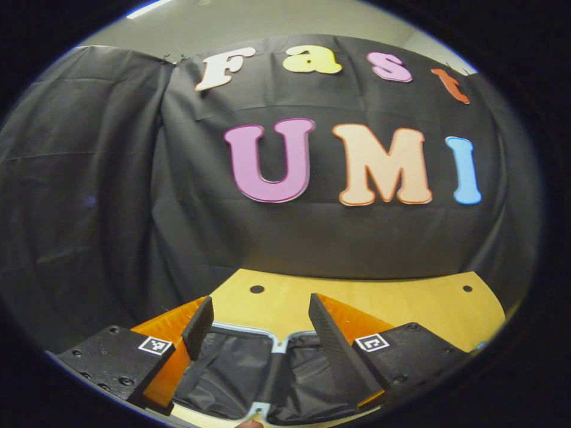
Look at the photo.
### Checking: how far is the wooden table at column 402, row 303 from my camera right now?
45.3 centimetres.

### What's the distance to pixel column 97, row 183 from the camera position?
41.7 centimetres.

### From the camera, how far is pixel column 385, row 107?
49.2 centimetres.

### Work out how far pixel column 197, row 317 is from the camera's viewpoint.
9.3 centimetres.

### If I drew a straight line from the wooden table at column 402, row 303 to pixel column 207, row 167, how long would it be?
86.5 centimetres.

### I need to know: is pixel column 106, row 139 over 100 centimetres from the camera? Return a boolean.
False

